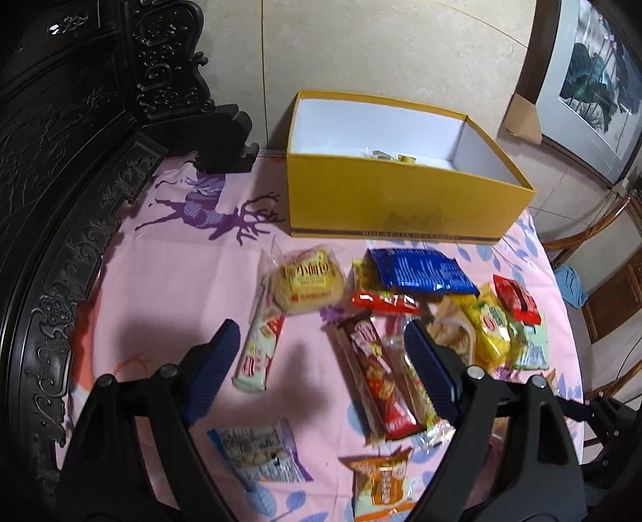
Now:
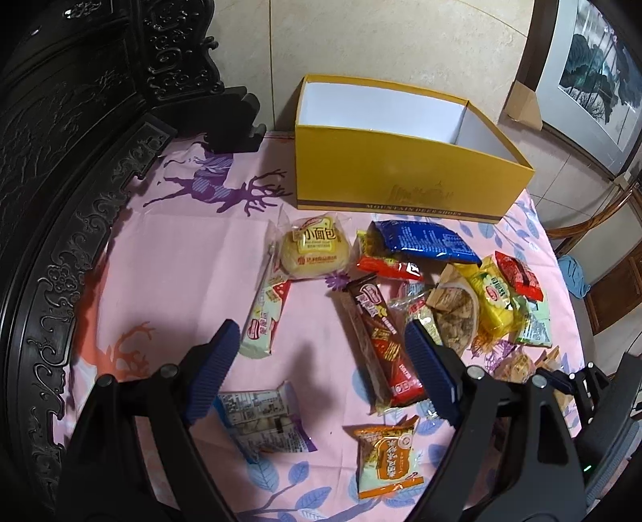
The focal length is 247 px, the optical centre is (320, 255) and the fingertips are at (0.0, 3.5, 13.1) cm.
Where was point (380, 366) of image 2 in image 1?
[374, 403]
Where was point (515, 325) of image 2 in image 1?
[512, 353]
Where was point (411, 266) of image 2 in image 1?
[408, 298]
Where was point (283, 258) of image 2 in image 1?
[276, 294]
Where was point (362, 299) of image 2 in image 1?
[357, 338]
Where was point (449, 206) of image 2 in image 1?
[446, 231]
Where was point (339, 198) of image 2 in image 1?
[334, 226]
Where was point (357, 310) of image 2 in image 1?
[352, 348]
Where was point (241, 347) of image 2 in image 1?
[237, 382]
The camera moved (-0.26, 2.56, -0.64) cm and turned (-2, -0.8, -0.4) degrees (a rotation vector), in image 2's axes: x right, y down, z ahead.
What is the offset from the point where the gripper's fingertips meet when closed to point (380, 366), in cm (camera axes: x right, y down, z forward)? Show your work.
In image 1: (374, 403)
Lens distortion: too large to triangulate
Depth by eye ~ 18.3 cm
Right of the camera ~ 4.9 cm
Down from the camera ~ 9.1 cm
From the fingertips = (right, down, depth) - fingertips = (4.9, 9.1, 18.3) - (0.0, 3.5, 13.1) = (4.9, 5.6, 5.2) cm
Is that point where the fingertips would close? no
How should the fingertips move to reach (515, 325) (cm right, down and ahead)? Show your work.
In image 1: (512, 353)
Lens distortion: too large to triangulate
Depth by eye ~ 20.2 cm
Right of the camera ~ 21.7 cm
Down from the camera ~ 7.7 cm
From the fingertips = (right, down, depth) - fingertips = (21.7, 7.7, 20.2) - (0.0, 3.5, 13.1) = (21.7, 4.2, 7.1) cm
Is that point where the fingertips would close? no
